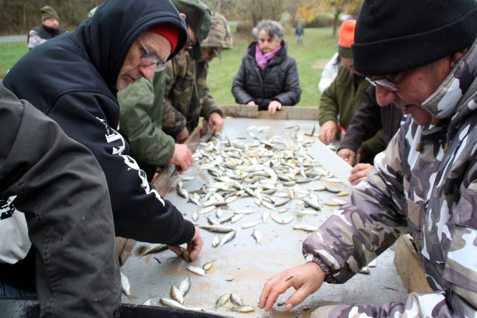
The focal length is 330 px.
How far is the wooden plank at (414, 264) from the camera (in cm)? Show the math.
Edges: (400, 236), (426, 292)
Real size ≈ 31.3 cm
Size in pixels = √((426 − 400)² + (292 − 236)²) = 62 px
Distance = focal length × real size ÷ size in pixels = 330 × 31.3 ÷ 62 = 166.6 cm
